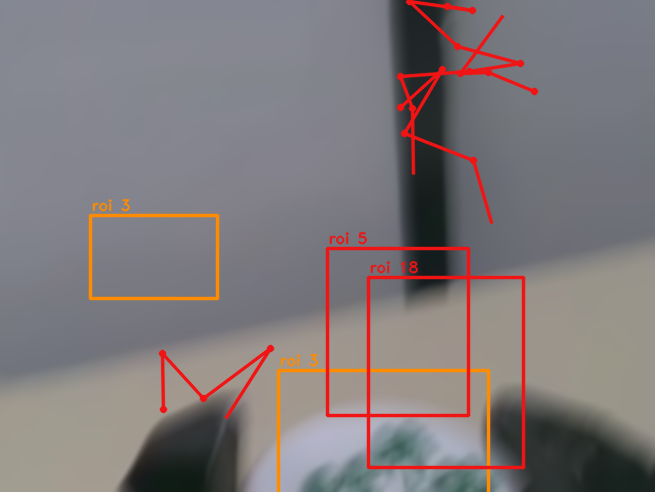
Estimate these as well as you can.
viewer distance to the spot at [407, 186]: 30.5 inches
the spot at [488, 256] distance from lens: 33.4 inches
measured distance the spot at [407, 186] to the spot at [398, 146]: 1.4 inches
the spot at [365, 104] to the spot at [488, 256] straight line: 8.3 inches
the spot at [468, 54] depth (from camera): 29.8 inches
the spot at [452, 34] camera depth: 29.3 inches
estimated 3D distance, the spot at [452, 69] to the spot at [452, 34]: 1.2 inches
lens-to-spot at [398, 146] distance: 30.0 inches
